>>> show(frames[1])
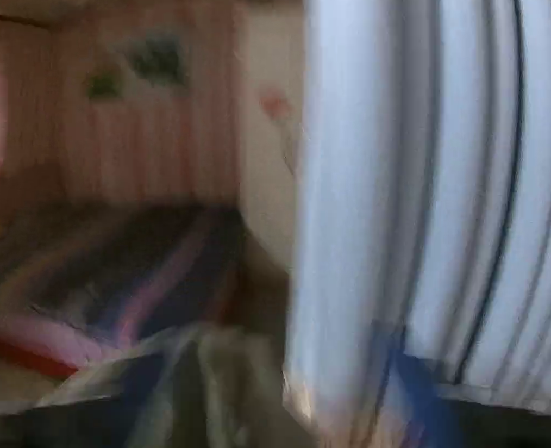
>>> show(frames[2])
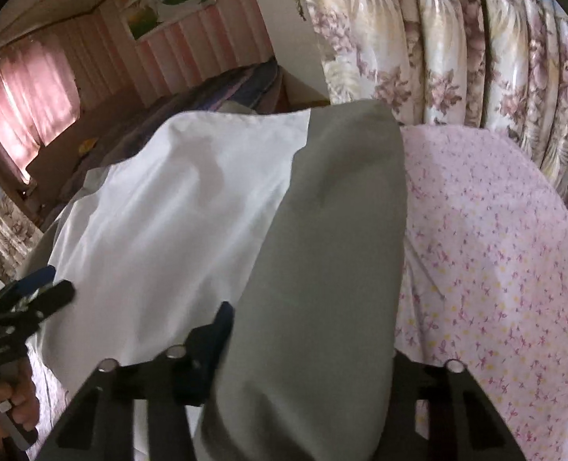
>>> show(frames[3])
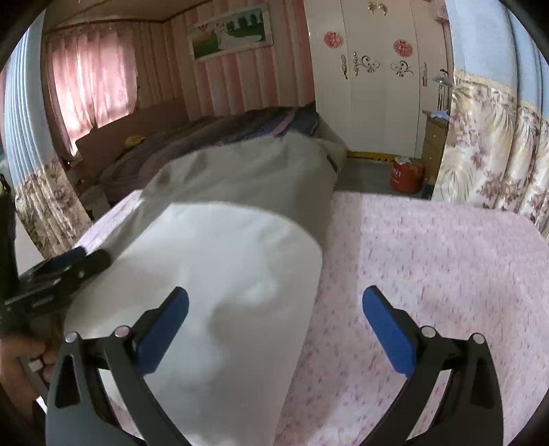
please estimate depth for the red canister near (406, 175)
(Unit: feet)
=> 4.9 ft
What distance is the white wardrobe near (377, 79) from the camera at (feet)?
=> 5.3 ft
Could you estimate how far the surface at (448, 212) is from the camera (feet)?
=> 0.8 ft
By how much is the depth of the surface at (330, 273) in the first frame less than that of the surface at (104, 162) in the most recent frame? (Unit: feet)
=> 4.6 ft
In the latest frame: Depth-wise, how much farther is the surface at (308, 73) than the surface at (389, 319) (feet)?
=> 7.0 ft
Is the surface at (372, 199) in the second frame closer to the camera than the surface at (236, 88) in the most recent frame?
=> yes
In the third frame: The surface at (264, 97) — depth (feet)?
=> 8.5 ft
